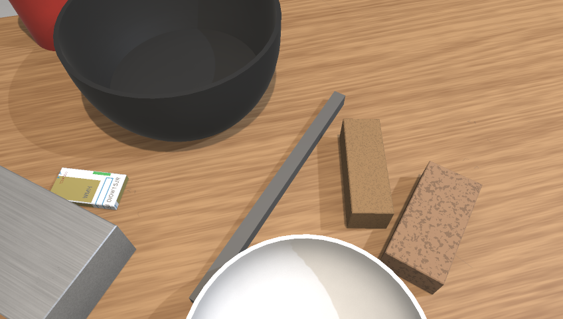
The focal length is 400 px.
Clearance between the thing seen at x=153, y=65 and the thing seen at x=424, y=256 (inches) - 6 in
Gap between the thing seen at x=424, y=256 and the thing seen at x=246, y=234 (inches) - 4 in
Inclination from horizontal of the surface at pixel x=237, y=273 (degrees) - 75 deg
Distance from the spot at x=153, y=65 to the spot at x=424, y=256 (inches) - 13 in
